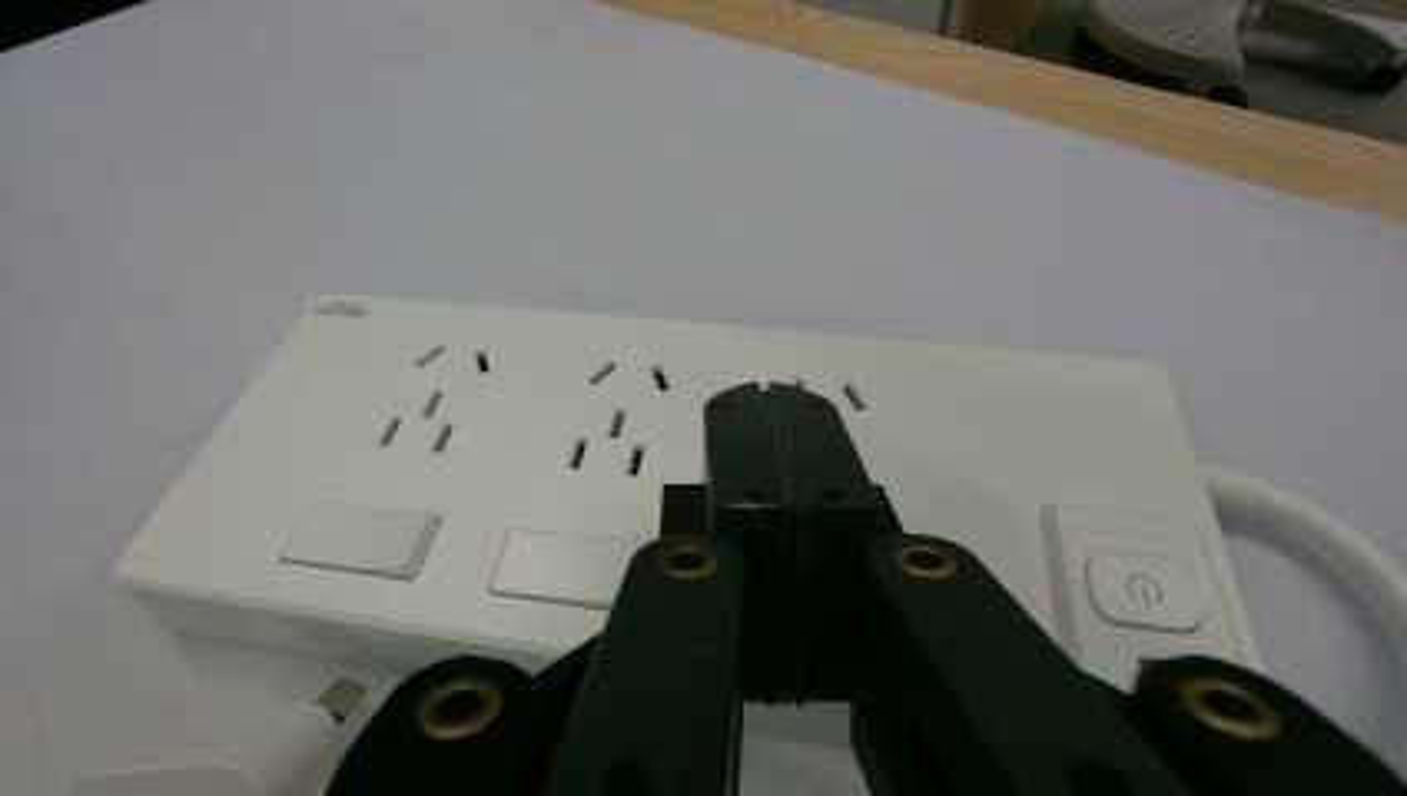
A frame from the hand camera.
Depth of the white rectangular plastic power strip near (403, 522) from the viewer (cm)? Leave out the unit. 14.3
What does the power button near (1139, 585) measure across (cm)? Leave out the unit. 1.7
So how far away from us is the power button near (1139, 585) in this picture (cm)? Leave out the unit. 12.6
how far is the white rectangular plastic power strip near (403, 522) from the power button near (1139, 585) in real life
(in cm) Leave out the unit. 13.8
